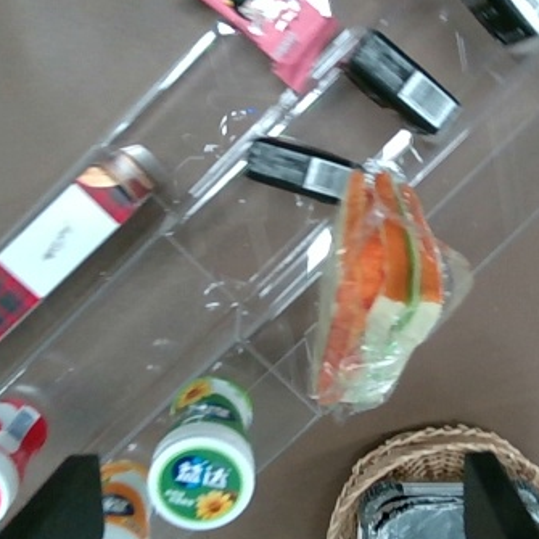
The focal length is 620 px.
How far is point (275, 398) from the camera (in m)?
0.53
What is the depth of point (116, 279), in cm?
52.7
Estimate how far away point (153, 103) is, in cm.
50.3
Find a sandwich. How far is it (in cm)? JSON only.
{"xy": [383, 285], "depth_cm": 29.5}
